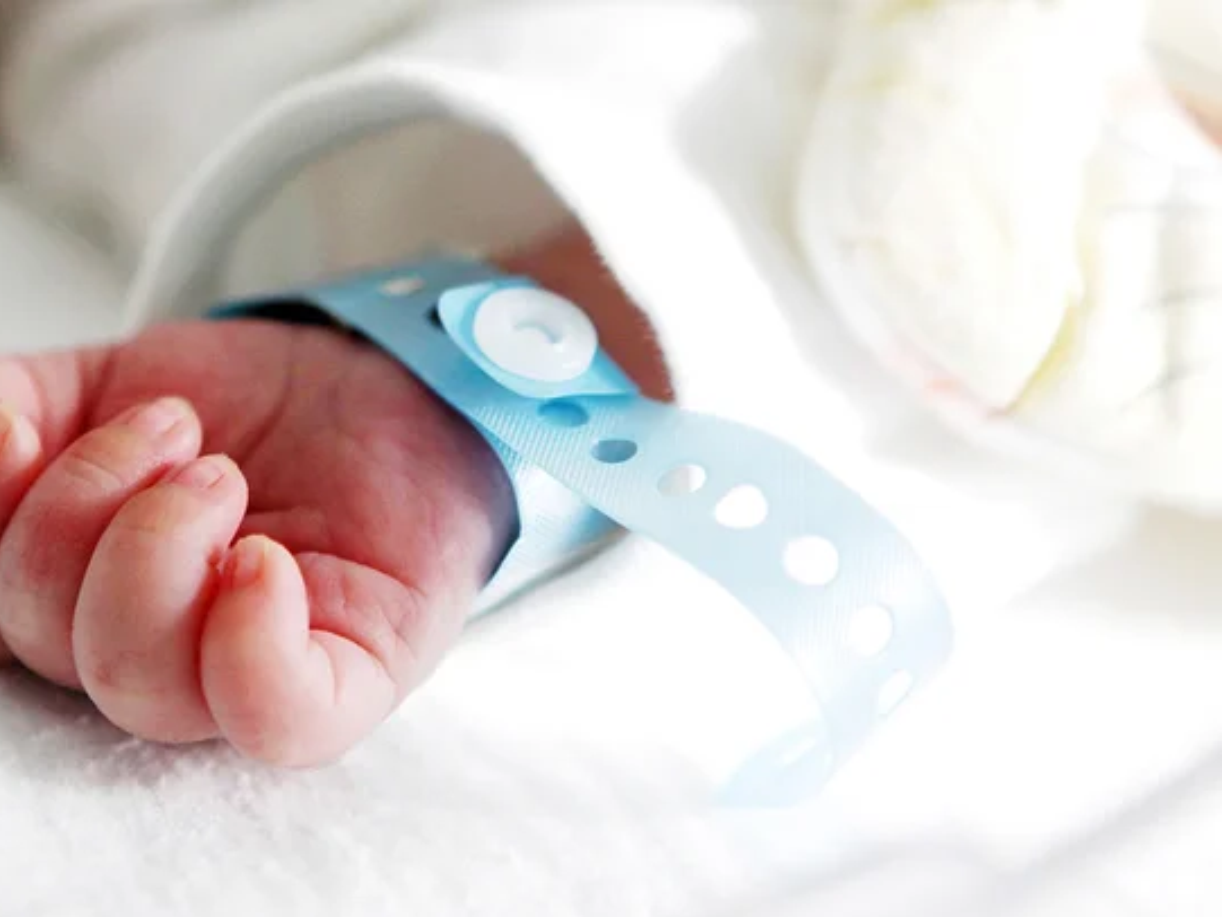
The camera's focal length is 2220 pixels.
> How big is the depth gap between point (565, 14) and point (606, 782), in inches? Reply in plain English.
Something like 1.6 inches.
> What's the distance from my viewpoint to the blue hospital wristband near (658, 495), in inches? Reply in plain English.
The camera is 7.7 inches from the blue hospital wristband near (658, 495).
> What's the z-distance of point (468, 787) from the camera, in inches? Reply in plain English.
It's 7.5 inches away.
